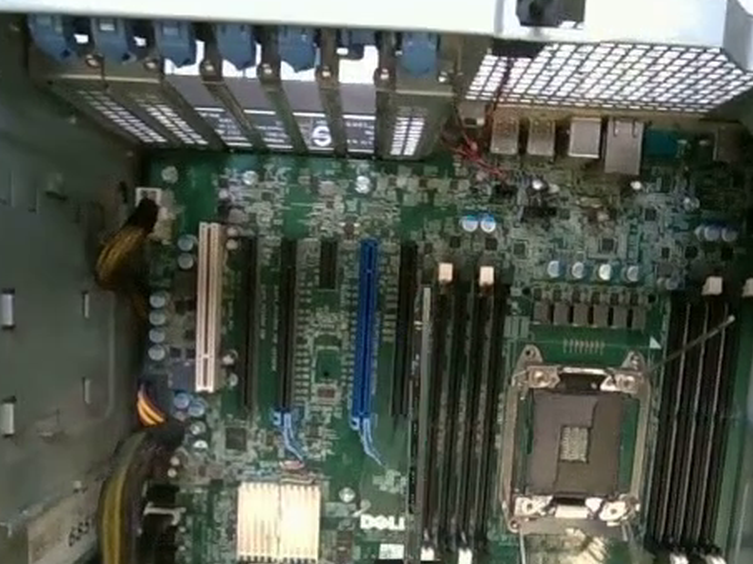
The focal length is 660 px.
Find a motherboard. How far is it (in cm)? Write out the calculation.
Position in the image: (411, 358)
Edge pixels: (143, 384), (741, 396)
Apparent size = √((741 − 143)² + (396 − 384)²) = 598 px
Physical size ≈ 31.4 cm
Distance from the camera = focal length × physical size / apparent size = 660 × 31.4 / 598 = 34.7 cm
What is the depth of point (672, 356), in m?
0.345
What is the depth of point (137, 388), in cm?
35.5
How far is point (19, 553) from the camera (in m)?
0.245
